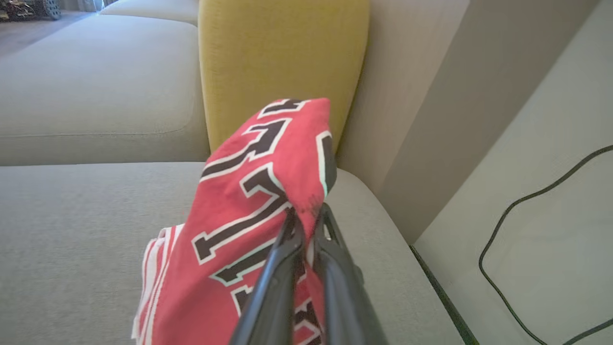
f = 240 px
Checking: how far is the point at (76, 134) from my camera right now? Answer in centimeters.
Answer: 44.1
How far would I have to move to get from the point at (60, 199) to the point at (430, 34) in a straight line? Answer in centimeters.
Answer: 54.6
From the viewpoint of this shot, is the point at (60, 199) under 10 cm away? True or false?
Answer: false
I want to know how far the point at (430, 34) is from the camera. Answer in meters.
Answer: 0.341
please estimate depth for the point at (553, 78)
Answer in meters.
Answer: 0.401
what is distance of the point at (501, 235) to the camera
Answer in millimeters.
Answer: 507
